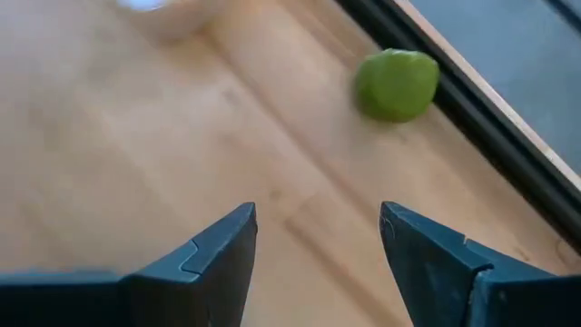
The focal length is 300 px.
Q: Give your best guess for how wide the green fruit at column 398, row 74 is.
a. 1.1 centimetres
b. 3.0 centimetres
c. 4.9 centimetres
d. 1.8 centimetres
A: c
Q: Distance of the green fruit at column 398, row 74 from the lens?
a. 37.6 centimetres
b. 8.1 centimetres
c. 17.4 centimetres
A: c
